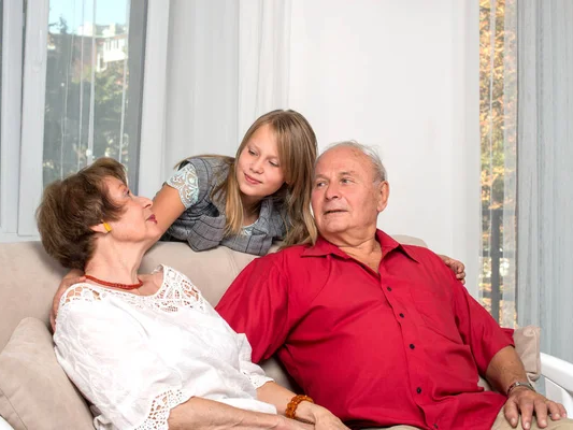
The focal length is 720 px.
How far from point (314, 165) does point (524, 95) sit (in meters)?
1.74

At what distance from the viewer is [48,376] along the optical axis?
1.45m

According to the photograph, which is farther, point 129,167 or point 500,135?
point 500,135

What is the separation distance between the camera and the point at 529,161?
11.9 ft

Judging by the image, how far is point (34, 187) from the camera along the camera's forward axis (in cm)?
276

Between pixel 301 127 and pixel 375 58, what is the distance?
1.69m

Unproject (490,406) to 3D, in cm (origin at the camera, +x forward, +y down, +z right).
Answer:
(204, 55, 58)

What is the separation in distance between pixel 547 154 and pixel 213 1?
5.91ft

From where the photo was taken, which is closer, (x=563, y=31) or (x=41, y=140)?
(x=41, y=140)

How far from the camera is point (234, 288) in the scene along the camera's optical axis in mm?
2099

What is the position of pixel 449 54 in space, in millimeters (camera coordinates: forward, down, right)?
(4055, -908, 923)

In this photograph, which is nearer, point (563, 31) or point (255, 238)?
point (255, 238)

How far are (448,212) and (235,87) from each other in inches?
59.6

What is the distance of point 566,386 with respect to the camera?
213 cm

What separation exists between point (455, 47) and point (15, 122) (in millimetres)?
2406

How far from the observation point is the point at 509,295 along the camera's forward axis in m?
3.76

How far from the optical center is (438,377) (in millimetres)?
2014

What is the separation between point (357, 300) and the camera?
208 cm

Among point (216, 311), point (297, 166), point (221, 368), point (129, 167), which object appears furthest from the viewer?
point (129, 167)

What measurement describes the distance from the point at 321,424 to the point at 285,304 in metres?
0.41

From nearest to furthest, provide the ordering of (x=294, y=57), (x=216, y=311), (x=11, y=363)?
1. (x=11, y=363)
2. (x=216, y=311)
3. (x=294, y=57)

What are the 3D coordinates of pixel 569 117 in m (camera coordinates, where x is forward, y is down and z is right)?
(3.56, -0.48, 1.41)

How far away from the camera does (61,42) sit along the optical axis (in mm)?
2800
